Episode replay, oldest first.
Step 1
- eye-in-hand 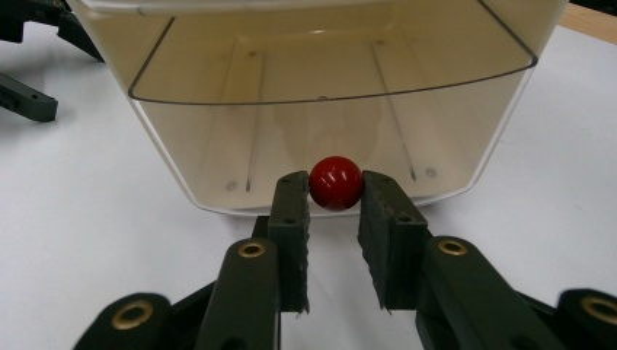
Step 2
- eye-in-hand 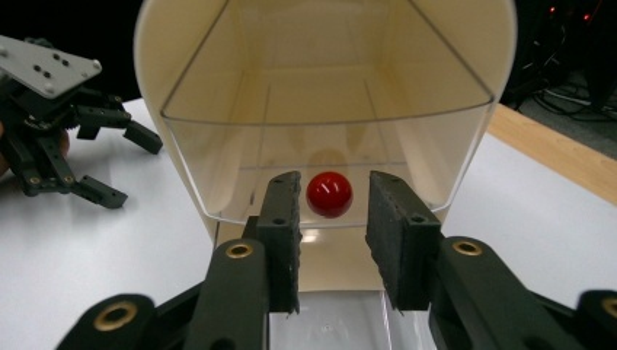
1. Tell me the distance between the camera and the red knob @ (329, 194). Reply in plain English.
The range from the camera to the red knob @ (329, 194) is 115 mm.
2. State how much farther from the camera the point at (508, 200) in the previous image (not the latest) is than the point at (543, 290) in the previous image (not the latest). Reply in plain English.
With the point at (543, 290) in the previous image (not the latest) set to zero depth, the point at (508, 200) in the previous image (not the latest) sits at 30 mm.
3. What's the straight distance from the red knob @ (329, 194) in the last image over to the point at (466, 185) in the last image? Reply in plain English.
A string stretched from the red knob @ (329, 194) in the last image to the point at (466, 185) in the last image would measure 250 mm.
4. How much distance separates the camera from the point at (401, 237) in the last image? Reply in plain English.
The camera sees the point at (401, 237) in the last image at a depth of 75 mm.
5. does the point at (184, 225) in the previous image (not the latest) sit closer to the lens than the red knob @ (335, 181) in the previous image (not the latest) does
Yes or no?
no
